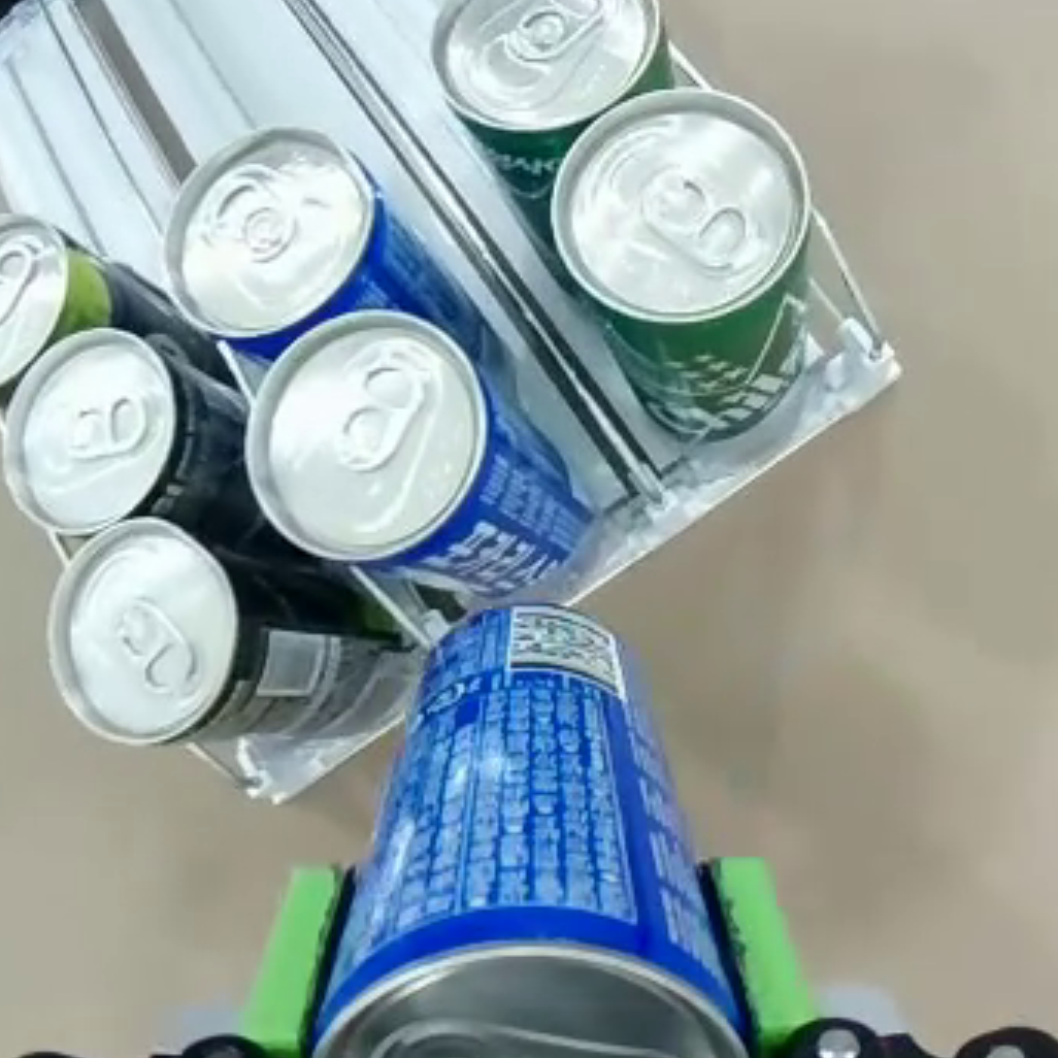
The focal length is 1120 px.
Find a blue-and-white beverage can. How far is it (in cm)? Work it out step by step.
Location: (524, 821)
Endpoints: (341, 935), (716, 935)
Size in the image = 716 - 341 = 375 px
Real size: about 4.5 cm
Distance from the camera = focal length * real size / size in the image = 1120 * 4.5 / 375 = 13.4 cm
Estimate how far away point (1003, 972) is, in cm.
31.1
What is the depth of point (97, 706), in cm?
25.1
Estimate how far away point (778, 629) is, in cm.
34.0
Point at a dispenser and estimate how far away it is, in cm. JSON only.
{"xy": [855, 375], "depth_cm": 33.5}
